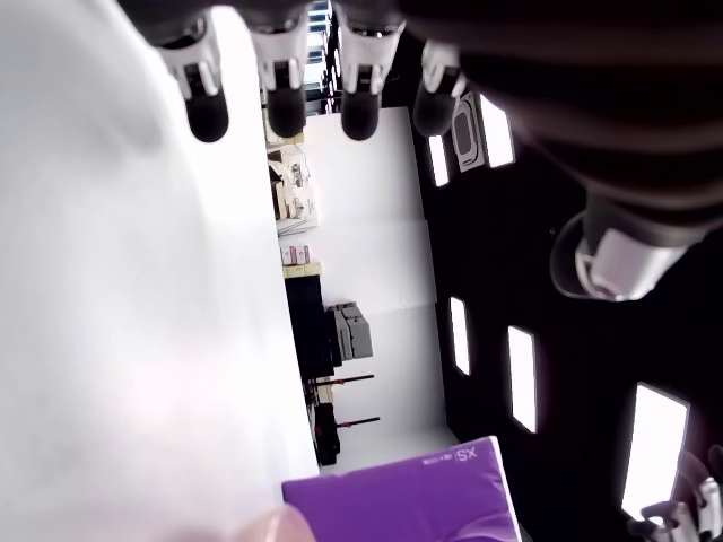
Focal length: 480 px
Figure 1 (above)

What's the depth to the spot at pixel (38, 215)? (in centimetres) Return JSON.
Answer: {"estimate_cm": 6.6}
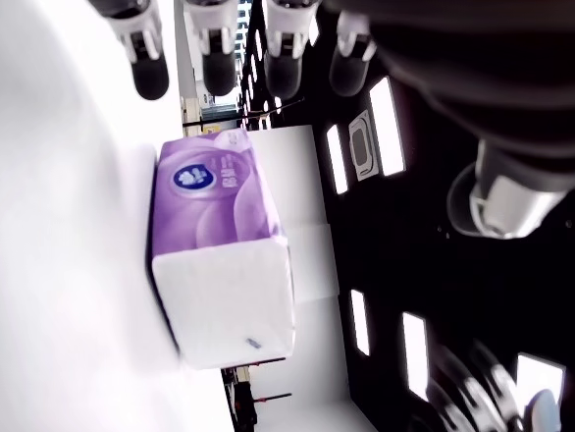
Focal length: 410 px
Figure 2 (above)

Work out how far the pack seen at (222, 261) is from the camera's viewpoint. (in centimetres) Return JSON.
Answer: {"estimate_cm": 19.1}
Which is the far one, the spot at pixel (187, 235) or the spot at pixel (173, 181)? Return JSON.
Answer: {"estimate": "spot at pixel (173, 181)"}
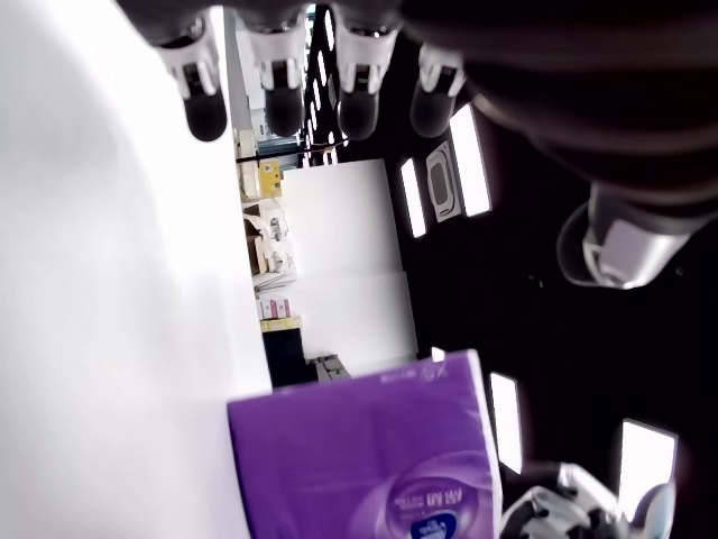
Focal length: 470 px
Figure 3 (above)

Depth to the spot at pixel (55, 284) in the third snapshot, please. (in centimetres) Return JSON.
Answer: {"estimate_cm": 7.4}
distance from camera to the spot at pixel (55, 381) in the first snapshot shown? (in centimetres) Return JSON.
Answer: {"estimate_cm": 6.5}
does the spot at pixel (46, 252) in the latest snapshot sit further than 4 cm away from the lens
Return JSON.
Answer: {"estimate": true}
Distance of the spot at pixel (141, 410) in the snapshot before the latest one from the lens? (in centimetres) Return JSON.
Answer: {"estimate_cm": 12.7}
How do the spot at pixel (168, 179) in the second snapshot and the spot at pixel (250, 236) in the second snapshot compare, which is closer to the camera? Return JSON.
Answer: {"estimate": "spot at pixel (250, 236) in the second snapshot"}
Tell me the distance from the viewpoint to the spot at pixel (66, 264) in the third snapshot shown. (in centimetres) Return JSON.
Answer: {"estimate_cm": 8.0}
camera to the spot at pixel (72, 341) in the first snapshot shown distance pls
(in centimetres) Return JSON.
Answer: {"estimate_cm": 7.4}
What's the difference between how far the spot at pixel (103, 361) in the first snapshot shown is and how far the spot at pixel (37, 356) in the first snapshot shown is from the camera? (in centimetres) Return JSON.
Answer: {"estimate_cm": 2.4}
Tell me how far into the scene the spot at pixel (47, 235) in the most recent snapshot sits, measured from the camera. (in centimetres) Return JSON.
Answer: {"estimate_cm": 7.2}
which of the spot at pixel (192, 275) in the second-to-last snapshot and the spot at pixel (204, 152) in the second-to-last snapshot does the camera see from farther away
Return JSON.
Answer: {"estimate": "spot at pixel (204, 152) in the second-to-last snapshot"}
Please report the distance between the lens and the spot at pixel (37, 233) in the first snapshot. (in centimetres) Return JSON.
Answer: {"estimate_cm": 6.5}
